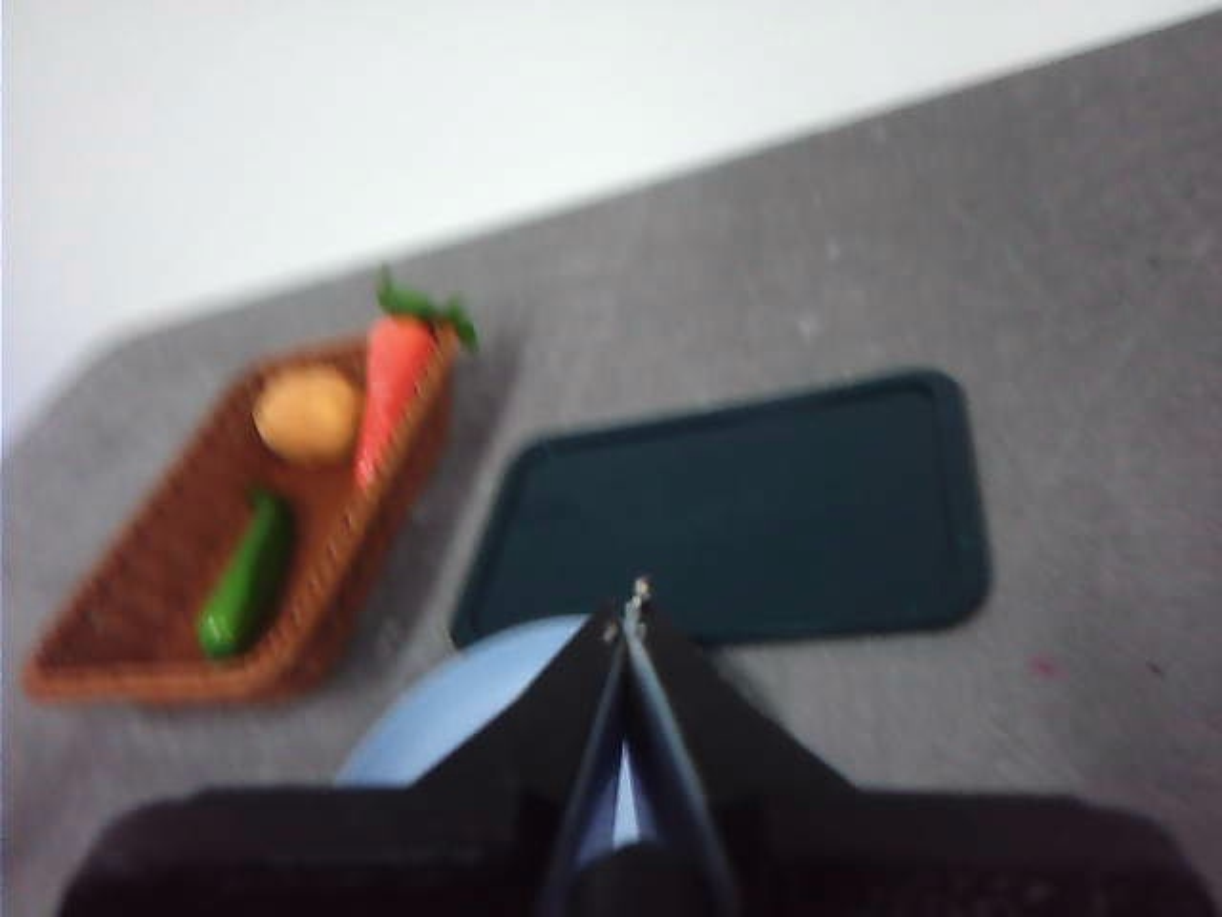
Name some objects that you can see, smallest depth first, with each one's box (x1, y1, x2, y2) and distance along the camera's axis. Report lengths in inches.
light blue plate: [336, 615, 584, 785]; 16.3 in
dark green tray: [453, 371, 989, 644]; 16.5 in
green pepper: [197, 487, 294, 659]; 19.8 in
brown wicker basket: [23, 329, 458, 703]; 20.1 in
orange carrot: [355, 315, 435, 489]; 21.6 in
orange round vegetable: [254, 365, 361, 466]; 22.1 in

